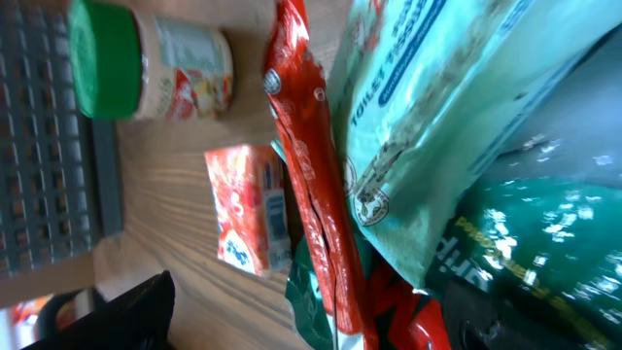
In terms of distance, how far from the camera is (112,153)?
476 mm

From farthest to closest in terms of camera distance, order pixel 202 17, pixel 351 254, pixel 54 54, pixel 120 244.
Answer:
1. pixel 120 244
2. pixel 54 54
3. pixel 202 17
4. pixel 351 254

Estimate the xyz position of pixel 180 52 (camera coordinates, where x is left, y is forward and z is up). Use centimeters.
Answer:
(7.6, 18.6, 7.2)

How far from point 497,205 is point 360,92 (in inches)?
2.14

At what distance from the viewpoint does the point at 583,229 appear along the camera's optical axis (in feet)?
0.262

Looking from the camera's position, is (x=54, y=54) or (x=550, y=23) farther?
(x=54, y=54)

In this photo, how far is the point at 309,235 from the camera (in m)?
0.118

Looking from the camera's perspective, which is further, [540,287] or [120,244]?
[120,244]

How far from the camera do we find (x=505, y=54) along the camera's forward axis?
0.072 metres

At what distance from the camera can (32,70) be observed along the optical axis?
1.323ft

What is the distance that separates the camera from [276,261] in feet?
0.589

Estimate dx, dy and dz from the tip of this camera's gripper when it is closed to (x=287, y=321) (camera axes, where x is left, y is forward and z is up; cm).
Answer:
(1.3, 11.1, -6.1)

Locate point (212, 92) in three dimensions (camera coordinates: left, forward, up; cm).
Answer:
(6.3, 20.8, 5.4)

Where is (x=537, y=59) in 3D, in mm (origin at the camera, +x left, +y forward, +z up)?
(-53, 73, 27)

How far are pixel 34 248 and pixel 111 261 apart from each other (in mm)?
185

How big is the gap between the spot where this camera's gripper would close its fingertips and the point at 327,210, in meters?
0.027

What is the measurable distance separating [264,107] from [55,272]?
0.807 meters

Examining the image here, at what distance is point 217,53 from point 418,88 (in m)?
0.160

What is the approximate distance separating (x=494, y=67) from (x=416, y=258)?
5.9 cm

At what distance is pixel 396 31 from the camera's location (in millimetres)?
87

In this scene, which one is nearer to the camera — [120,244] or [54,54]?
[54,54]

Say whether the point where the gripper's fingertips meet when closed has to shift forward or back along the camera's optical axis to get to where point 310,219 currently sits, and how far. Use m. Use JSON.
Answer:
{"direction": "forward", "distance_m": 0.019}

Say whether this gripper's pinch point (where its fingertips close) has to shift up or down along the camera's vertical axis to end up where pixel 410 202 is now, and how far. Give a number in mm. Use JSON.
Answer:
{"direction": "up", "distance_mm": 26}

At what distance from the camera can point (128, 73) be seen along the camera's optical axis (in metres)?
0.171

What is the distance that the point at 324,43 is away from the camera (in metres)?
0.157

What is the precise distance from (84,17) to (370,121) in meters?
0.167

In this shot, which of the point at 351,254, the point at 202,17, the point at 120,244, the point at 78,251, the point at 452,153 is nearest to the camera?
the point at 452,153
